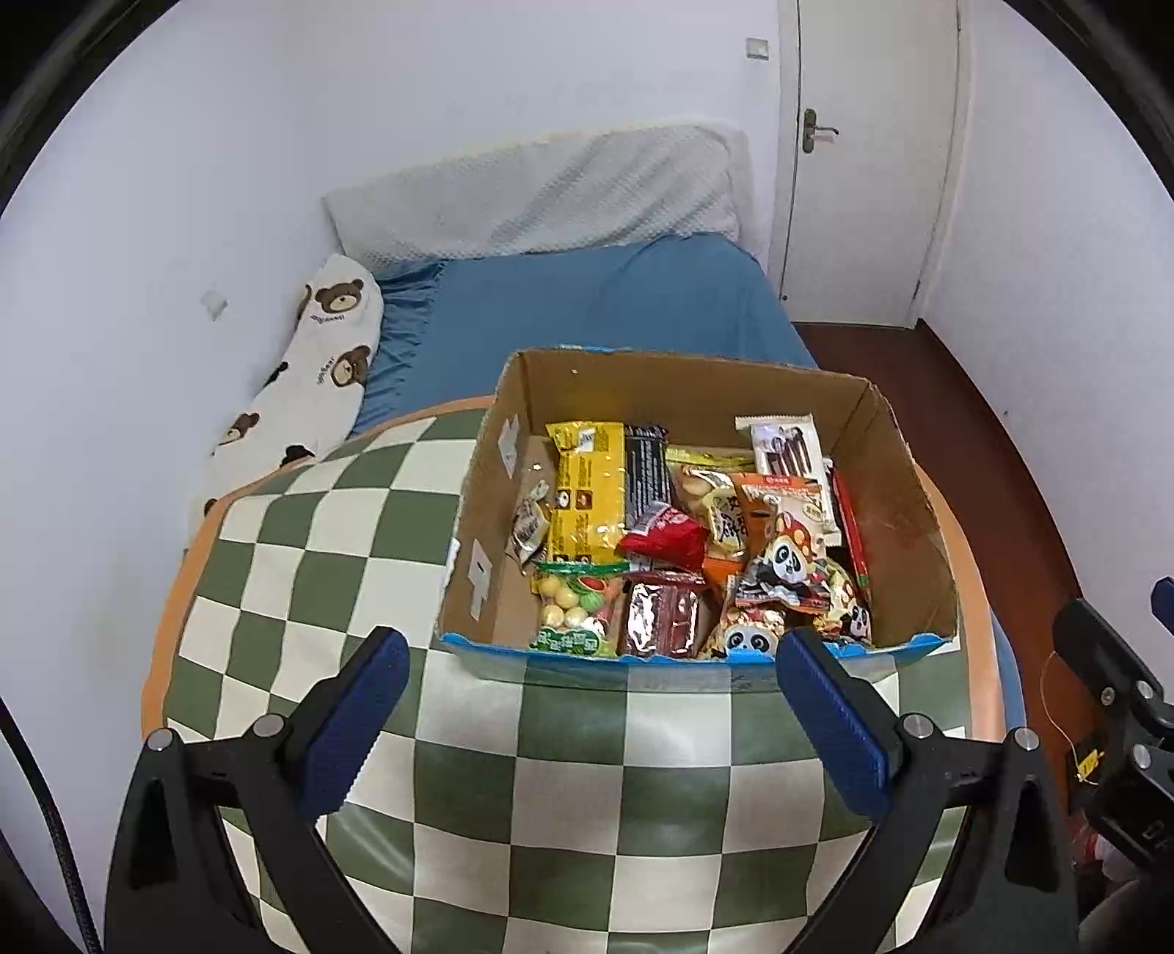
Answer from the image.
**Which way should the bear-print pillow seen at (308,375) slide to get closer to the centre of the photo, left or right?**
Right.

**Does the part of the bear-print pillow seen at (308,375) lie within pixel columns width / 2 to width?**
No.

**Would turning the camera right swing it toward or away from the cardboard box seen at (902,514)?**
Toward.

